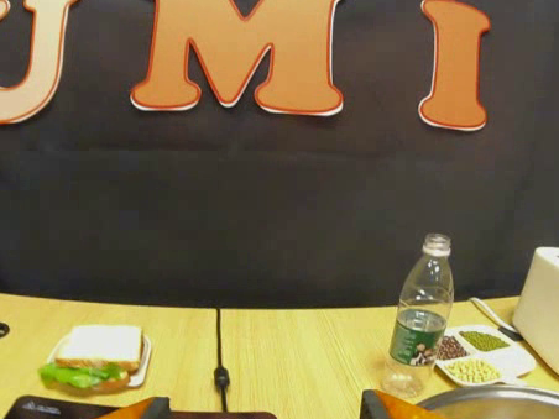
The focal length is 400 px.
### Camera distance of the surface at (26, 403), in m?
0.32m

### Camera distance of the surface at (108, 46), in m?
0.56m

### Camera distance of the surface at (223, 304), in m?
0.72m

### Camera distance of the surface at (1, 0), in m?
0.50m

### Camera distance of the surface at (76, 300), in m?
0.68m

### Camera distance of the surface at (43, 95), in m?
0.57m

